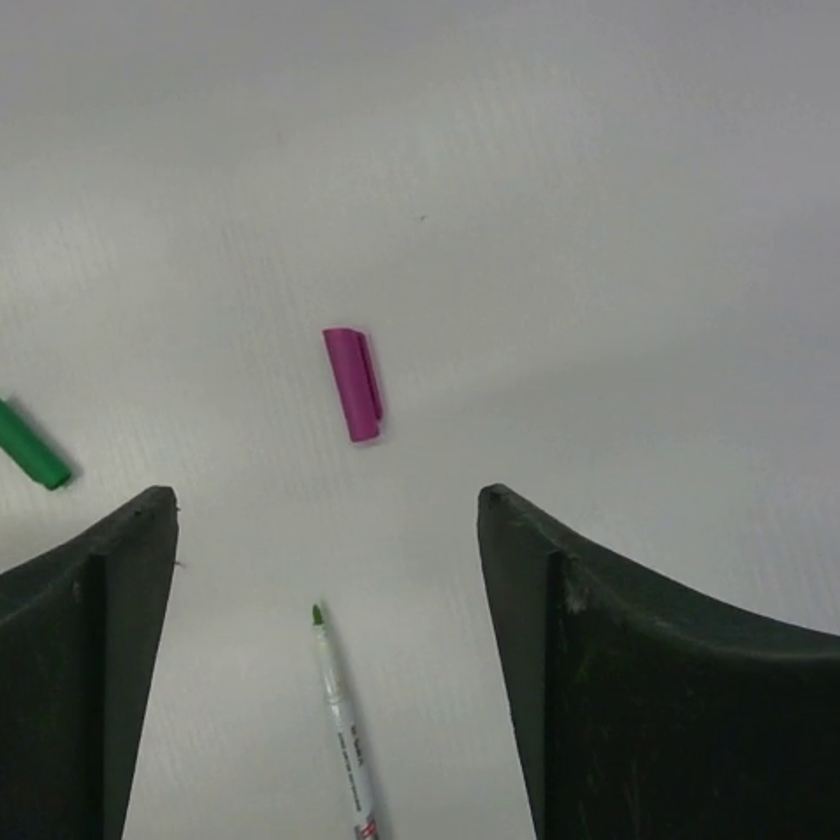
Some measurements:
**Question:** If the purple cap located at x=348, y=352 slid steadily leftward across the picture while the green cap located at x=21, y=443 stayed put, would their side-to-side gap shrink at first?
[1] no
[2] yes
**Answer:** 2

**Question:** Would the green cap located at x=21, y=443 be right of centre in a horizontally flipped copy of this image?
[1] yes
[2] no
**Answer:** 1

